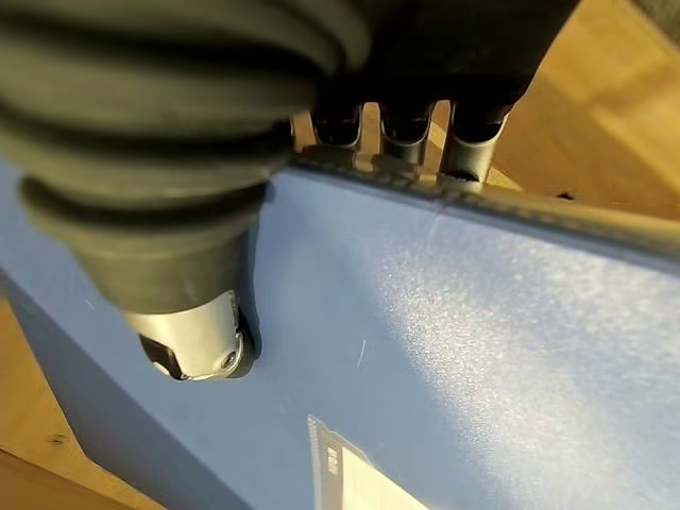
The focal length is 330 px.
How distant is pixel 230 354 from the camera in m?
0.10

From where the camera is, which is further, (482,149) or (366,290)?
(482,149)

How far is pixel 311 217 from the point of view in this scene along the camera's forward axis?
0.249 ft

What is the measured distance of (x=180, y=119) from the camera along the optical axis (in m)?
0.05

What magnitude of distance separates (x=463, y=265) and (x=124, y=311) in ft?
0.25

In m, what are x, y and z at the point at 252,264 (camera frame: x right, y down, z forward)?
(-0.020, -0.002, 0.093)

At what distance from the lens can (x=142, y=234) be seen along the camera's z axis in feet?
0.19

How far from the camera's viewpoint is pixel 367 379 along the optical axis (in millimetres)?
93

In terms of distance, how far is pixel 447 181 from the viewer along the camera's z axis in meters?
0.07

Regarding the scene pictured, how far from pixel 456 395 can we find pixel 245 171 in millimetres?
70

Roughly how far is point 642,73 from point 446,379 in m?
0.64

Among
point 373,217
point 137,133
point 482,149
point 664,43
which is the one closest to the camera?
point 137,133

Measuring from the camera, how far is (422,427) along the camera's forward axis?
0.09m

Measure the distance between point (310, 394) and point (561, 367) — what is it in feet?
0.23

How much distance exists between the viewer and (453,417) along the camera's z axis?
85 mm

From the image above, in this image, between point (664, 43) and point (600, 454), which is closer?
point (600, 454)

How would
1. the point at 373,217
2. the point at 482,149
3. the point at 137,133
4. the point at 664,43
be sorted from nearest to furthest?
the point at 137,133, the point at 373,217, the point at 482,149, the point at 664,43

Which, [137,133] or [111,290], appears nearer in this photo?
[137,133]

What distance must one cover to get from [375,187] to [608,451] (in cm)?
7.3

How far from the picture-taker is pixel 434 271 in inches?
2.78

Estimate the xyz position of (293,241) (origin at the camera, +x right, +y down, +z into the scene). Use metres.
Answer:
(-0.007, -0.007, 0.082)

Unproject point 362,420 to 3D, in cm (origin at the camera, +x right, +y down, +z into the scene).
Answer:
(1.2, 4.5, 10.2)

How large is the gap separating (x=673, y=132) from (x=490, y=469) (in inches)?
27.13
